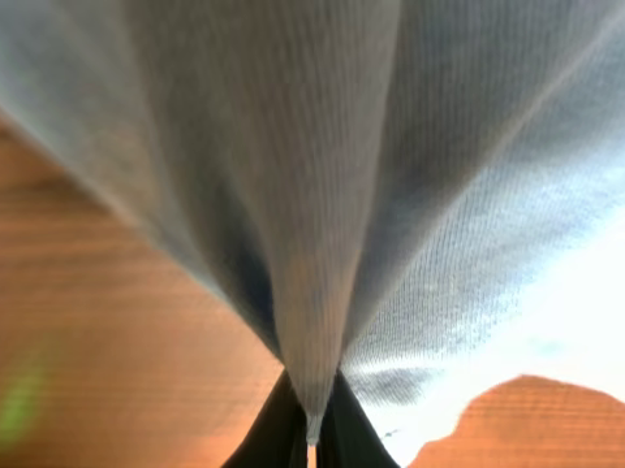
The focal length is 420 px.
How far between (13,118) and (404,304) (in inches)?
3.39

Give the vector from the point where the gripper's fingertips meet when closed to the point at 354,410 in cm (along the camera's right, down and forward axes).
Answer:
(0.8, -0.4, -2.5)

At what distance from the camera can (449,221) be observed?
0.281 feet

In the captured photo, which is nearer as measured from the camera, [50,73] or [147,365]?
[50,73]

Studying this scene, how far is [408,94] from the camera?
70mm

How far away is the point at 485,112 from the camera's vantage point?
2.80 inches

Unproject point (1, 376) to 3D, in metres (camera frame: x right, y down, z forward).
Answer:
(-0.087, 0.040, 0.118)

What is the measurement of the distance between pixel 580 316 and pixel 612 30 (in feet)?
0.222

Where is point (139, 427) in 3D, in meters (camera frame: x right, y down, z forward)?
(-0.056, 0.063, 0.136)

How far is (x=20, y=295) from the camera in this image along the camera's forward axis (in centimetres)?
9.8

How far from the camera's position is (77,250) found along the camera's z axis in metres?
0.089

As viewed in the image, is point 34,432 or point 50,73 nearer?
point 50,73

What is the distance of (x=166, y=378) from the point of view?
119 mm

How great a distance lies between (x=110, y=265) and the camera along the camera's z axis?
92 millimetres

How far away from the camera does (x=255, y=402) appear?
12.7 cm

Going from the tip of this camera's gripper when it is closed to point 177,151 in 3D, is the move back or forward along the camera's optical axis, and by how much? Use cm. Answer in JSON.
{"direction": "back", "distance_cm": 2.0}

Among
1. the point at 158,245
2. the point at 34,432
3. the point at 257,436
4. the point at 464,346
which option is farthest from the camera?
the point at 34,432

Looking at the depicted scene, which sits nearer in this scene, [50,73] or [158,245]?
[50,73]

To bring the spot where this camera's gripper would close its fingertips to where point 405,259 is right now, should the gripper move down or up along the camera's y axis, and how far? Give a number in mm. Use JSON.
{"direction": "up", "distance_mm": 28}

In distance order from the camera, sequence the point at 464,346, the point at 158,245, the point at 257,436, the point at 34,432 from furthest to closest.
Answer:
the point at 34,432, the point at 464,346, the point at 158,245, the point at 257,436

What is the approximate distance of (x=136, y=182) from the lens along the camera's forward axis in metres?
0.080

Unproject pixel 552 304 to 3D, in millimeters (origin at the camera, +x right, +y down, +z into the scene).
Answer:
(57, 17, 100)

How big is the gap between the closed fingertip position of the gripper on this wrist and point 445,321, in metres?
0.037

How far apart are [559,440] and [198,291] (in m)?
0.132

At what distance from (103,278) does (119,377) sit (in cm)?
4.0

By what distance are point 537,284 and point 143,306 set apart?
0.301 ft

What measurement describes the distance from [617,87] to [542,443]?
12.6cm
